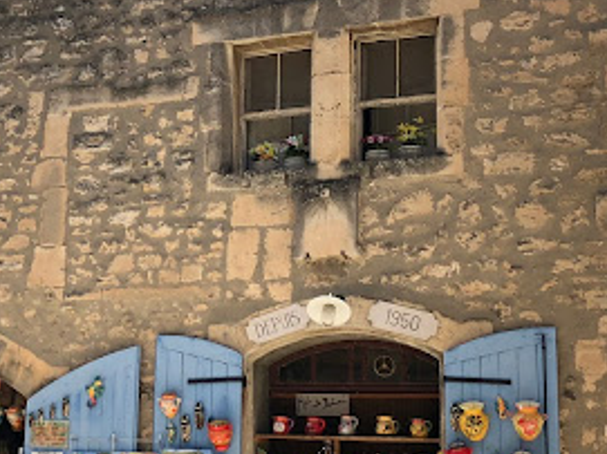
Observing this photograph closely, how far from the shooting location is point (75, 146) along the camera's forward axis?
7096 mm

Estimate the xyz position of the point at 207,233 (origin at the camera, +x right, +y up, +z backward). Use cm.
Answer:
(-61, -4, -666)

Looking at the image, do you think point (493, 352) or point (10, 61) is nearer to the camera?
point (493, 352)

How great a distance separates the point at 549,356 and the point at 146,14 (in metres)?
3.41

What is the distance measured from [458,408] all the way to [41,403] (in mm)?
2664

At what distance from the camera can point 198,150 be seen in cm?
680

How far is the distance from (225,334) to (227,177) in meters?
0.99

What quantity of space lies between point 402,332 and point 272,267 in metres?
0.88

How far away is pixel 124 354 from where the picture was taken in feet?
21.7

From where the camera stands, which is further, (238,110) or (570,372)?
(238,110)

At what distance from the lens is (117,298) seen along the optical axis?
6765mm

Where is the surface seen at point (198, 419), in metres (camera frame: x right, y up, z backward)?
(-0.64, -1.17, -6.36)

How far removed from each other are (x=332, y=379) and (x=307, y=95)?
184 cm

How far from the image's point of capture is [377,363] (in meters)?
6.63

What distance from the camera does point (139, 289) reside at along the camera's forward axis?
22.1 ft

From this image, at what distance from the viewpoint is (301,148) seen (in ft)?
22.3

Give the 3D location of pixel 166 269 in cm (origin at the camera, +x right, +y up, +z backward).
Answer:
(-87, -27, -670)

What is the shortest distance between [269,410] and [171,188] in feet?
5.11

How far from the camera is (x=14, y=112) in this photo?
7.29 meters

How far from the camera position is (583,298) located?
19.6 ft

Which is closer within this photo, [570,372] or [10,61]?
[570,372]
